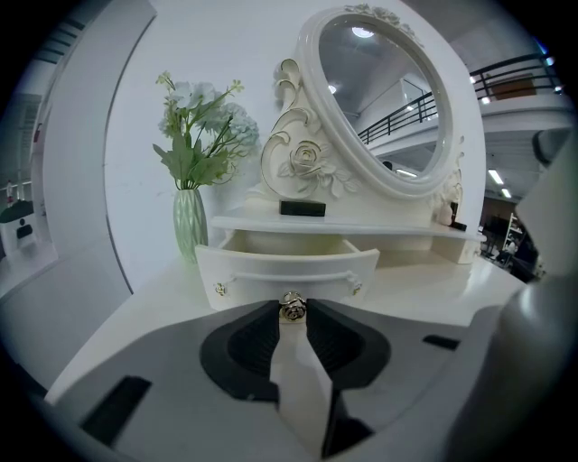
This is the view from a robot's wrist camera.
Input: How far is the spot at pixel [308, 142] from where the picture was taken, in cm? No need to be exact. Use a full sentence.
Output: The range from the camera to the spot at pixel [308, 142] is 22 cm.
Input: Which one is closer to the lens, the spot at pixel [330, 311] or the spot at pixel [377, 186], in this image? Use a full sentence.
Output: The nearer to the camera, of the spot at pixel [330, 311] and the spot at pixel [377, 186], is the spot at pixel [330, 311].
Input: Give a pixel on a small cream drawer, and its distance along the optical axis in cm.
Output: [286, 266], 10 cm
